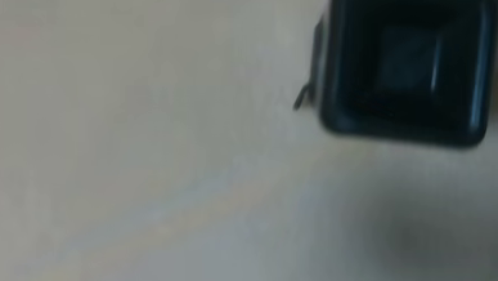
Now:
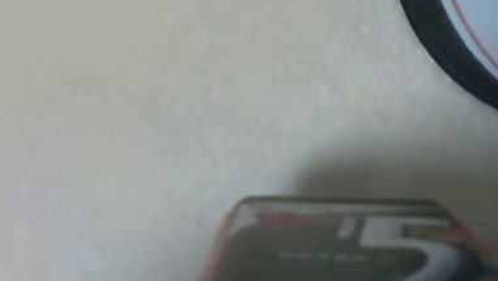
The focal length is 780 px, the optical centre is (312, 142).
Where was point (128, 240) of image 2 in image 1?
[282, 39]
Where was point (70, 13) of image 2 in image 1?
out of view
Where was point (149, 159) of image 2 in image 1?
out of view
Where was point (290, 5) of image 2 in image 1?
out of view
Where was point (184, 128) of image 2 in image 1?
out of view
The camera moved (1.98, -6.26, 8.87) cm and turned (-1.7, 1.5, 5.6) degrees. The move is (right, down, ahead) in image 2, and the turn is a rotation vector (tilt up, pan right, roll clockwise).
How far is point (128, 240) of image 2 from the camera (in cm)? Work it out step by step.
In image 1: (282, 39)
Lens distortion: small
Without the rotation = (282, 39) rotated by (1.7, -1.5, -5.6) degrees = (250, 20)
Shift in y = 20 - 240 = -220 px
Pixels from centre = 20 - 142 = -122 px
Depth = (focal length * move down - pixels from centre * move ahead) / shift = (780 * (-6.26) - (-122) * 8.87) / (-220) = (-4882.8 - (-1082.14)) / (-220) = -3800.66 / (-220) = 17.3 cm
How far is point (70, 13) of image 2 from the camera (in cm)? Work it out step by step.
In image 1: out of view, so can't triangulate
Estimated depth ~ 16.6 cm
